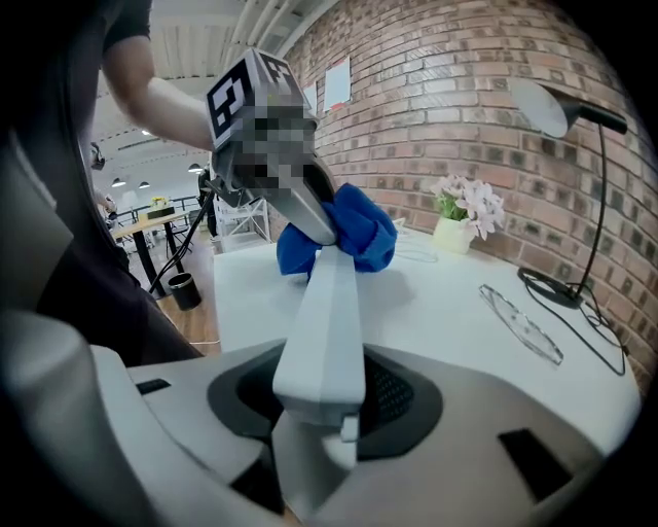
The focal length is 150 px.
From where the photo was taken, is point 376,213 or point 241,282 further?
point 241,282

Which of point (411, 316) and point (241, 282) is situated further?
point (241, 282)

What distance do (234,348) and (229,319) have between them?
36mm

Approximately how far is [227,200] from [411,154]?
0.592 metres

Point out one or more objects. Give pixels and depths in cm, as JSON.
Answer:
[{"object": "cloth", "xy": [350, 236], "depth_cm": 14.1}]

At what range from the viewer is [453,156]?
1.128ft

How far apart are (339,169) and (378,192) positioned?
0.921ft

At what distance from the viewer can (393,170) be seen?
524mm

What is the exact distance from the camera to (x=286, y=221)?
1426 mm

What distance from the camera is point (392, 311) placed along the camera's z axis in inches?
6.09

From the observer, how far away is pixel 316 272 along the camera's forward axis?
11.7 centimetres

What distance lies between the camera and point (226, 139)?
0.294ft

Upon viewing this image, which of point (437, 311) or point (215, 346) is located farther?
point (215, 346)

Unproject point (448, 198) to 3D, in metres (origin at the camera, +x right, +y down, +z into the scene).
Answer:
(0.317, -0.165, 0.328)

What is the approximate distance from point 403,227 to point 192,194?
5.110 meters

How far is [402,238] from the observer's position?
409mm

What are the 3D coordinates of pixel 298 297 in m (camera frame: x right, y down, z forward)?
(-0.033, 0.042, 0.171)

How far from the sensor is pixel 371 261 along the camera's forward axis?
0.506 ft
